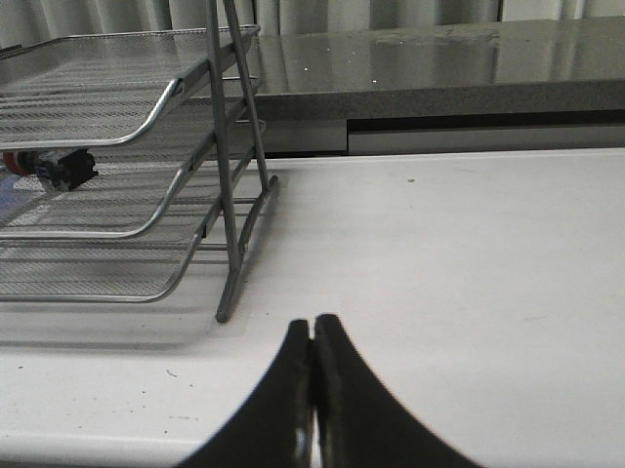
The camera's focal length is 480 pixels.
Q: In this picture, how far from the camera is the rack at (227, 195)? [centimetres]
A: approximately 41.6 centimetres
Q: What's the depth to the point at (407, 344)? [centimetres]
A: approximately 35.9 centimetres
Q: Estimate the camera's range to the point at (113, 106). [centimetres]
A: approximately 39.4 centimetres
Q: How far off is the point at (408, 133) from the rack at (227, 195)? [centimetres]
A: approximately 34.6 centimetres
